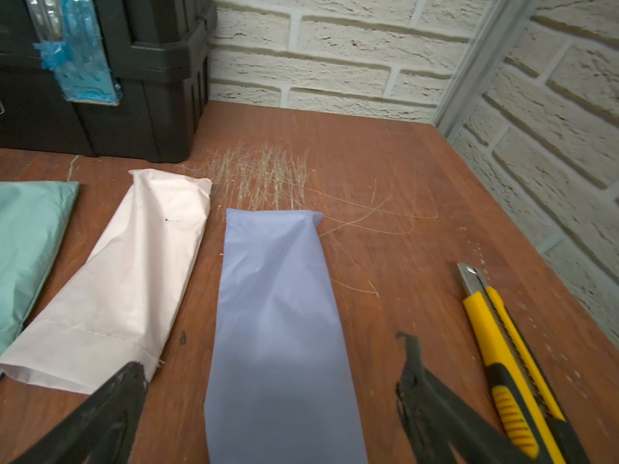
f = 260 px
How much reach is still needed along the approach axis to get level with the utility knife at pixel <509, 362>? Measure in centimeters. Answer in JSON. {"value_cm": 5.9}
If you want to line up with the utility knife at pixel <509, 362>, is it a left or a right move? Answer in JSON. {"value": "right"}
